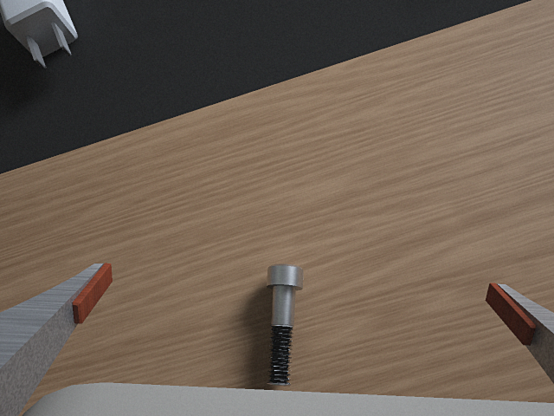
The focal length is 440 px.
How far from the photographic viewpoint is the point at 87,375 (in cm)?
15.5

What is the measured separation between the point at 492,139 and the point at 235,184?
9.8 cm

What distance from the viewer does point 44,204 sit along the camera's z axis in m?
0.183

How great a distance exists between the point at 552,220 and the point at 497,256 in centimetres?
2.3

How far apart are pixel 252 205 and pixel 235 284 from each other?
1.21 inches

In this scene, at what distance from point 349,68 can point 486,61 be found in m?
0.054

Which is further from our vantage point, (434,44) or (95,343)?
(434,44)

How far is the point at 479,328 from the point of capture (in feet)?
0.466

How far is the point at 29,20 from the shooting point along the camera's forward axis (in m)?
0.193

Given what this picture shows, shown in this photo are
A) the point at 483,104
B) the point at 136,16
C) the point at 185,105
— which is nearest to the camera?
the point at 483,104

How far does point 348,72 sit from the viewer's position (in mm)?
183

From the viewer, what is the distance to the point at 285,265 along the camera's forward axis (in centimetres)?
14.6

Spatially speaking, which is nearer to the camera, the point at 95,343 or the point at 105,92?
the point at 95,343

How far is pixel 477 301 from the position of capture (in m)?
0.145

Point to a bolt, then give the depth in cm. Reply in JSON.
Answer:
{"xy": [282, 317], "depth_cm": 14.2}

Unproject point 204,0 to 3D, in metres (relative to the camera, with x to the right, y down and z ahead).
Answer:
(-0.034, -0.099, 0.210)

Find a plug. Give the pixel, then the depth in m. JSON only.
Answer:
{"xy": [39, 26], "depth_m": 0.197}

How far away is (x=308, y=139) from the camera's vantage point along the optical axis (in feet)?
0.575

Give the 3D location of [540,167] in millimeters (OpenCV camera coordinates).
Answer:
(94, -14, 157)
